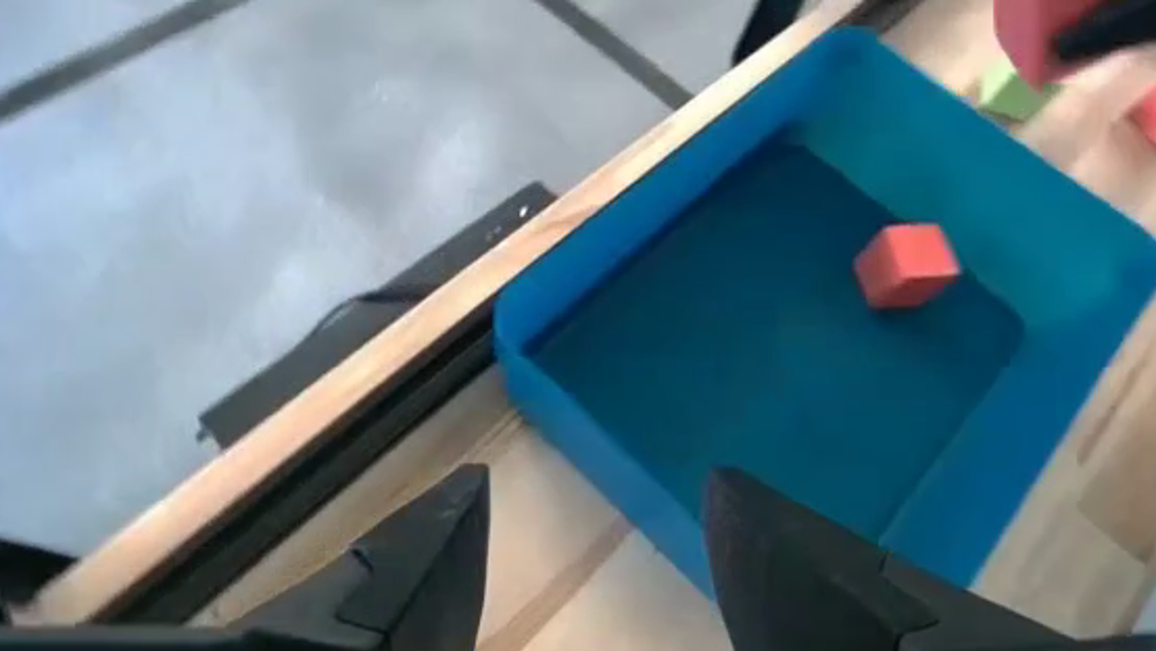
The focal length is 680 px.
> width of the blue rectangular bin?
19.6cm
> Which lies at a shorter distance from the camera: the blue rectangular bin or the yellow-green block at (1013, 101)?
the blue rectangular bin
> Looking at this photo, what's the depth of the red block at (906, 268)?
31.9cm
